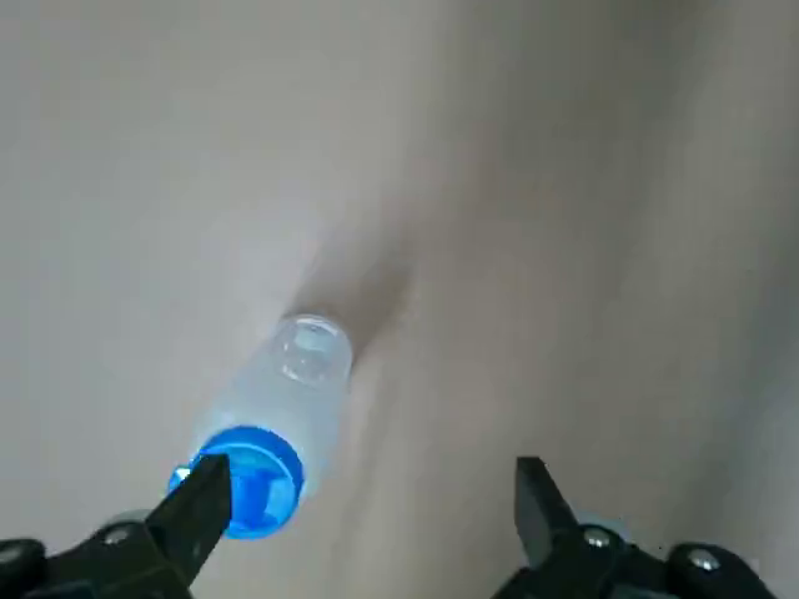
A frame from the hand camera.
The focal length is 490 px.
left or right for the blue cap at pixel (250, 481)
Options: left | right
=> left
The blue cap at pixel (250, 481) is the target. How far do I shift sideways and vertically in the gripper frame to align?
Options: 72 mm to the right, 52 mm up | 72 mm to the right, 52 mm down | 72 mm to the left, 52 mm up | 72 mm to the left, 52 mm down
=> 72 mm to the left, 52 mm down
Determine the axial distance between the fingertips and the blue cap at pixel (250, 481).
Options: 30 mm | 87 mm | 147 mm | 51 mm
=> 87 mm
